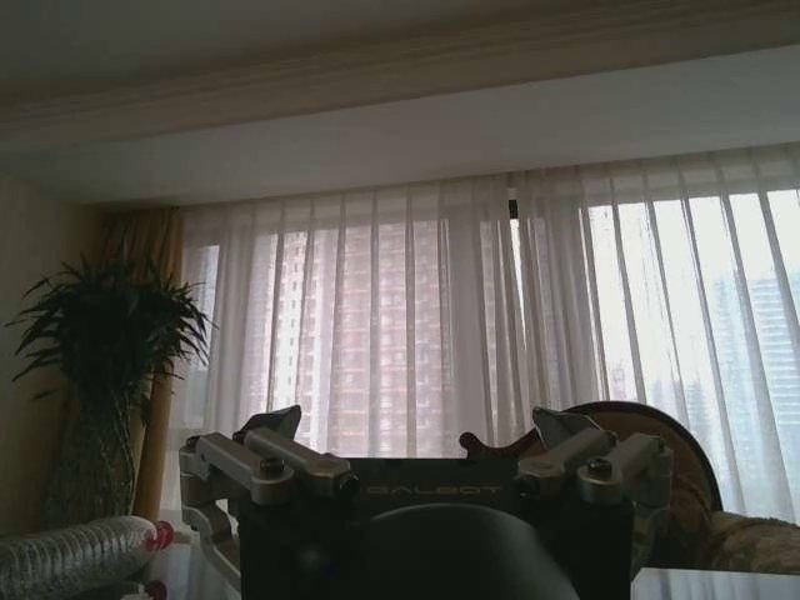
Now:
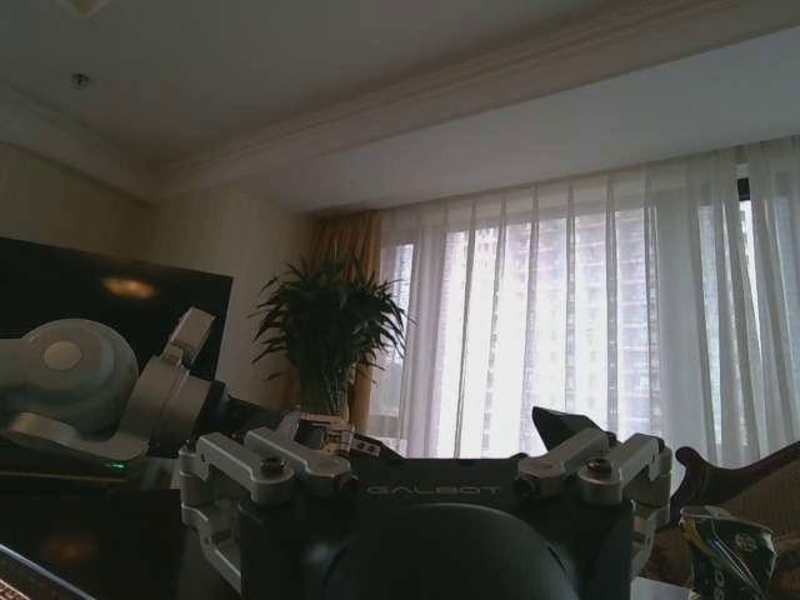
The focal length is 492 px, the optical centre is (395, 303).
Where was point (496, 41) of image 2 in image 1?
[302, 48]
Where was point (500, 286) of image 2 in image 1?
[310, 290]
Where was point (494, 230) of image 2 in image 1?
[303, 234]
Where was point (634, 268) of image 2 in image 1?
[429, 274]
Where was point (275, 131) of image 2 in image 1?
[47, 107]
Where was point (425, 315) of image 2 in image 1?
[232, 320]
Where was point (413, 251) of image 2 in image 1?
[218, 253]
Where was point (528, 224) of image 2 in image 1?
[335, 229]
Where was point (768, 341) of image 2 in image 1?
[530, 338]
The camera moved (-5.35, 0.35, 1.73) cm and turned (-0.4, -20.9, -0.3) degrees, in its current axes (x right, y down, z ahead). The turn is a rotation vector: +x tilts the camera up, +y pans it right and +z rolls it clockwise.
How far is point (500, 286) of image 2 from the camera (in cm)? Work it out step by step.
Same point in image 1: (310, 290)
Lens distortion: small
Corrected for the turn = (310, 290) rotated by (0.4, 20.9, 0.3) degrees = (492, 286)
Parallax in x = 492 − 500 = -8 px, too small to triangulate
Depth ≈ 268.4 cm
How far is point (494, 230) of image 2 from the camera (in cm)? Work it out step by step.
Same point in image 1: (303, 234)
Lens distortion: small
Corrected for the turn = (303, 234) rotated by (0.4, 20.9, 0.3) degrees = (485, 231)
Parallax in x = 485 − 494 = -9 px, too small to triangulate
Depth ≈ 280.5 cm
